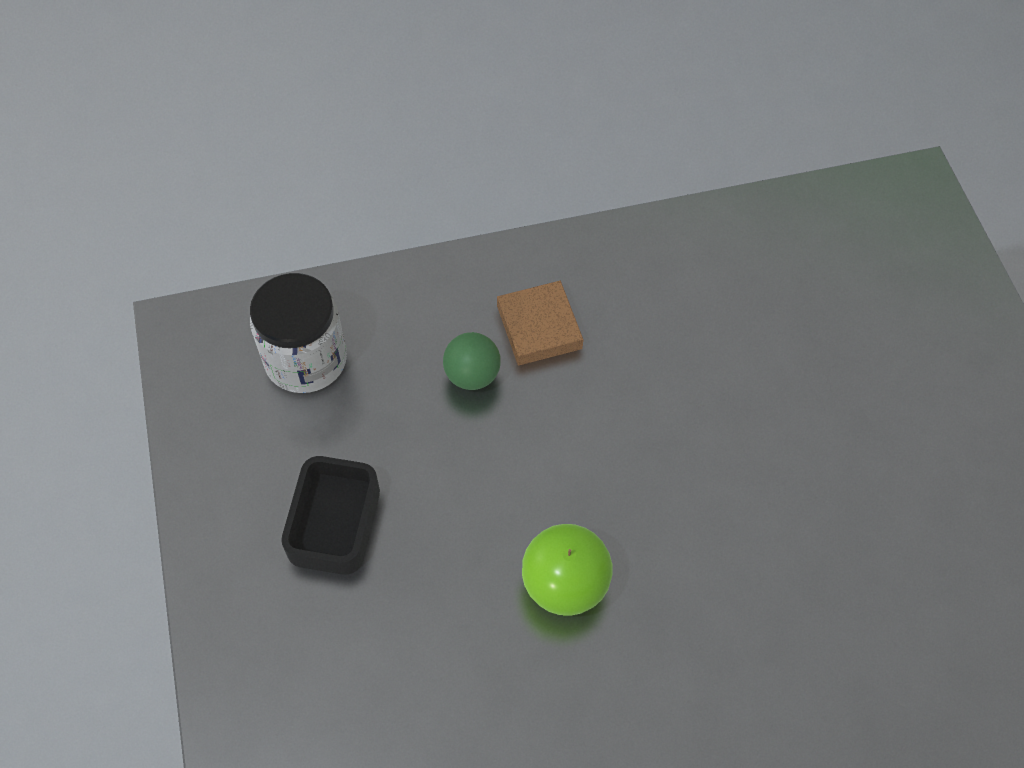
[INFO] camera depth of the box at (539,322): 120 centimeters
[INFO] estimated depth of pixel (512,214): 235 centimeters
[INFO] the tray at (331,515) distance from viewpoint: 112 centimeters
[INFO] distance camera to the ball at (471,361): 114 centimeters
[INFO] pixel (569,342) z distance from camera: 119 centimeters
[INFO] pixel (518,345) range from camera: 119 centimeters
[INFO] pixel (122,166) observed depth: 240 centimeters
